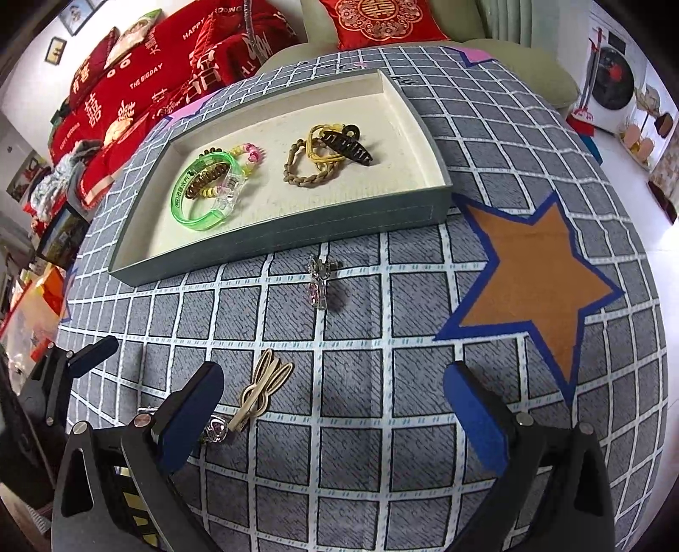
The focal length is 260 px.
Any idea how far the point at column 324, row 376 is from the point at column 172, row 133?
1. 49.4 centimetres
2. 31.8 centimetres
1
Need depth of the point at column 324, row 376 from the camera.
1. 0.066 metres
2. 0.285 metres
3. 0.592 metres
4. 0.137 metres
4
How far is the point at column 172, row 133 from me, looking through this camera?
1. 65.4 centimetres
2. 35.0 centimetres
2
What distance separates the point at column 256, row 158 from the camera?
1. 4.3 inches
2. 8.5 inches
2
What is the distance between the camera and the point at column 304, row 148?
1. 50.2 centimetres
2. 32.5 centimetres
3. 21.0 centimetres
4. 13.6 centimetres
3
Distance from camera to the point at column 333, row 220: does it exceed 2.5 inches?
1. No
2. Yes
2
